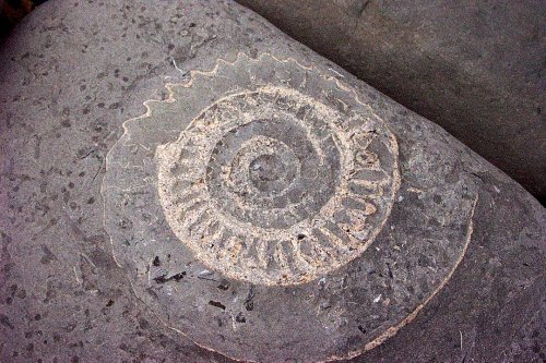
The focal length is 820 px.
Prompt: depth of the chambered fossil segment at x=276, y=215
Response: approx. 409 millimetres

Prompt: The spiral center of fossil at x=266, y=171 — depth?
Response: approx. 415 millimetres

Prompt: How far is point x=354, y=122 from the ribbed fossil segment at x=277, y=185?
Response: approx. 54 millimetres

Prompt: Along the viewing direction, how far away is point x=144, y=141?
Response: approx. 424 millimetres

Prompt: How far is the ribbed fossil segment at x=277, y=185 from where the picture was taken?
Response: approx. 413 millimetres

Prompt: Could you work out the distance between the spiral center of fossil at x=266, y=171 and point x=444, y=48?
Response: approx. 143 millimetres

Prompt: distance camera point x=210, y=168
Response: approx. 416 millimetres

